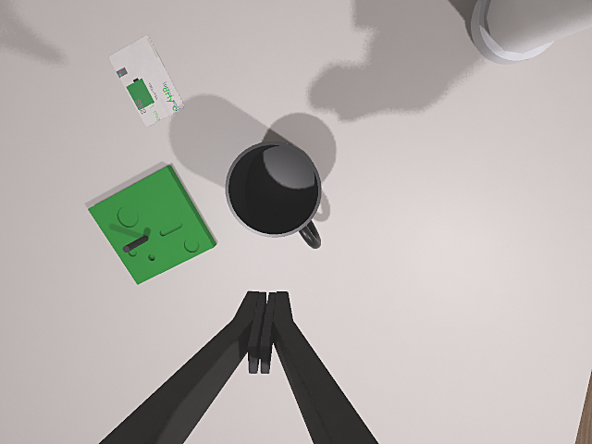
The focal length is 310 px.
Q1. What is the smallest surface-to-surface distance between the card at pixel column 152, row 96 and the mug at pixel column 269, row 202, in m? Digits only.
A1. 0.101

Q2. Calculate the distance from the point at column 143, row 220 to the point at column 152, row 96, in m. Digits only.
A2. 0.150

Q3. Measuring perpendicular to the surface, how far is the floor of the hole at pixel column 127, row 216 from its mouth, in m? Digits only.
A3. 0.003

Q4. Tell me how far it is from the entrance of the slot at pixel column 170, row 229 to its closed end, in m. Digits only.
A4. 0.004

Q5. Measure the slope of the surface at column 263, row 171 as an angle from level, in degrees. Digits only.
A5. 0

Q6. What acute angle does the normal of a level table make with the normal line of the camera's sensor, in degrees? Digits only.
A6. 13

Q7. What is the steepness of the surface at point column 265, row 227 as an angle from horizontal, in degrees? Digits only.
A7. 90

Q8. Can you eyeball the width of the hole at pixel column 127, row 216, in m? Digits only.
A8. 0.028

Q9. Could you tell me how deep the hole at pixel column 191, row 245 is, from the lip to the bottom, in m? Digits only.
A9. 0.003

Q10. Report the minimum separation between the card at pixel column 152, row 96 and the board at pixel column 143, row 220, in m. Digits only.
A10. 0.052

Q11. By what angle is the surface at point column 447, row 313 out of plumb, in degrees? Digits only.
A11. 90

